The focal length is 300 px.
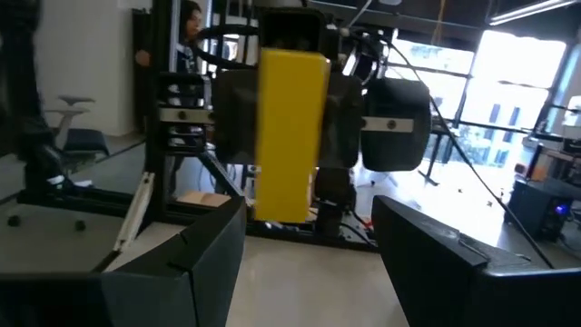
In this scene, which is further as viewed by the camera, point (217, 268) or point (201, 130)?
point (201, 130)

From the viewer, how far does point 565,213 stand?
265.3 centimetres

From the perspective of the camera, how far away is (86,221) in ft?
1.874

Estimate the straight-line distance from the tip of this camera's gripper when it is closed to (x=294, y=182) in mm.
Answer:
33

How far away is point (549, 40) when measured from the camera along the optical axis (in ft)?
12.039

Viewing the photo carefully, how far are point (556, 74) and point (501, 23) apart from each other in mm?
934

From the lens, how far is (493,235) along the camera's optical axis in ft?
8.704

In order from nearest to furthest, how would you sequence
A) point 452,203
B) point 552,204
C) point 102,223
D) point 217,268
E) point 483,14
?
point 217,268, point 102,223, point 552,204, point 452,203, point 483,14

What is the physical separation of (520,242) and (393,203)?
3.266 meters

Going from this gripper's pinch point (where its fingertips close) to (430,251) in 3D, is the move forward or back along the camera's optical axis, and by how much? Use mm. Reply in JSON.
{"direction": "back", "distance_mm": 38}

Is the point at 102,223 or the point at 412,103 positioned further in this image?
the point at 102,223

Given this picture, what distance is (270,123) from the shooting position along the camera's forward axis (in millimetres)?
132

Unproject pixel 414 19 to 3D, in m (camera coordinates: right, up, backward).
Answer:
(1.622, 1.818, -3.788)

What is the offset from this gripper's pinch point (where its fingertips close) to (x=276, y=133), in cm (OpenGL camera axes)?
(-1.6, 3.0, -2.4)

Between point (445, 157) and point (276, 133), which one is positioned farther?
point (445, 157)

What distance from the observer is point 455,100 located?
3938mm

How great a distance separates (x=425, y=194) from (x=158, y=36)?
3.531 metres

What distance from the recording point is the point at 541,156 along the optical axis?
3.242 metres

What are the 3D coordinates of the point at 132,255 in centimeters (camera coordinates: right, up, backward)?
(-25.9, -15.7, -48.6)

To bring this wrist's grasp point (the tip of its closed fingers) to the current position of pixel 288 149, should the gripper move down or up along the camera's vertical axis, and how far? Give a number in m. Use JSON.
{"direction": "up", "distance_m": 0.024}

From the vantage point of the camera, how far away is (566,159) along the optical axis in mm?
2790

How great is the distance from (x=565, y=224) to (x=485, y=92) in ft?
6.009

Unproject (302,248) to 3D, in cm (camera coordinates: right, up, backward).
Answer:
(2.8, -17.3, -58.4)

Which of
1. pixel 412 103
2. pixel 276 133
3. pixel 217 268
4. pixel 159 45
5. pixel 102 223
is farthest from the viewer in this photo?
pixel 102 223

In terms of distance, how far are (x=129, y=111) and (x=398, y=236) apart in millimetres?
4210

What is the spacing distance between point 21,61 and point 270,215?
2.487 feet

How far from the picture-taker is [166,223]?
597 mm
